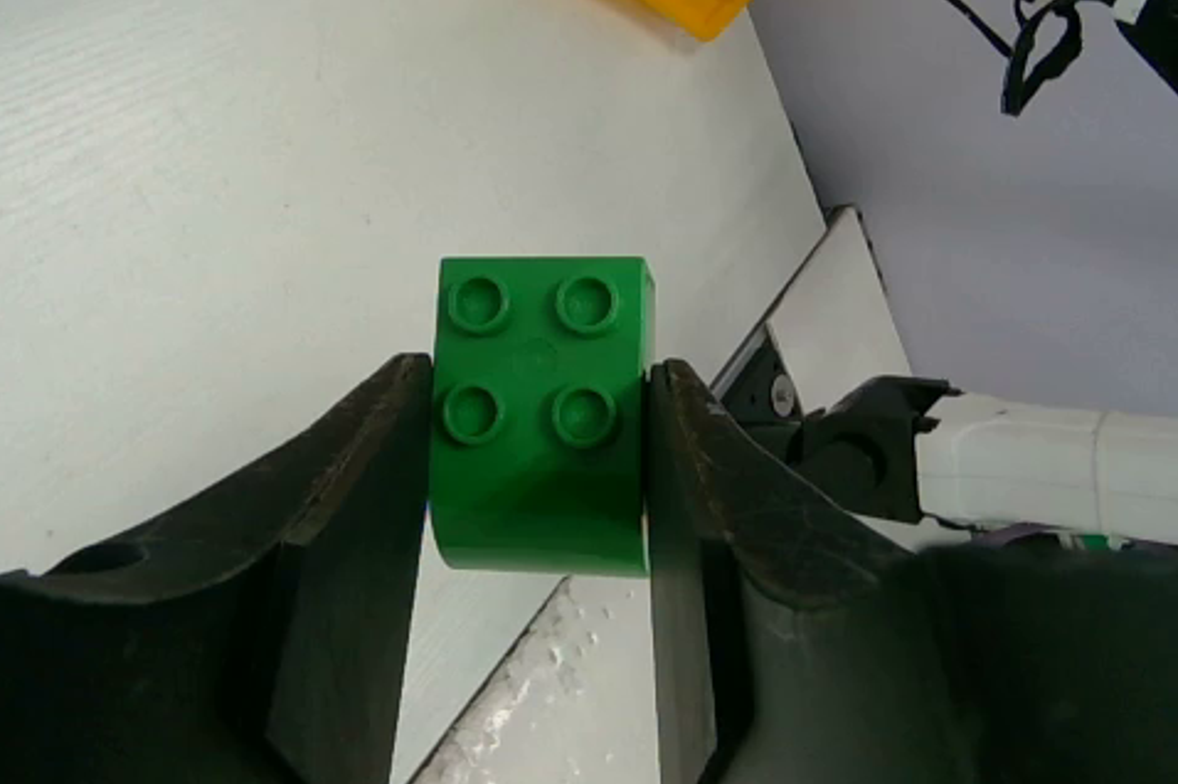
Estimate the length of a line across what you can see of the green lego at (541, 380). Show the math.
Actual size ≈ 4.5 cm
Edges: (536, 570), (545, 259)
Size in the image = √((545 - 536)² + (570 - 259)²) = 311 px
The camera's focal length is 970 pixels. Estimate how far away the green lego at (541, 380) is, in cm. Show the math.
Depth = focal length × actual size / size in the image = 970 × 4.5 / 311 = 14.0 cm
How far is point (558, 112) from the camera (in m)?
0.547
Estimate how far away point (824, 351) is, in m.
0.754
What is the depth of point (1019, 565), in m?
0.034
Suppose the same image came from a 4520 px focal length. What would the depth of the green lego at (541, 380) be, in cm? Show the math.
Depth = focal length × actual size / size in the image = 4520 × 4.5 / 311 = 65.4 cm
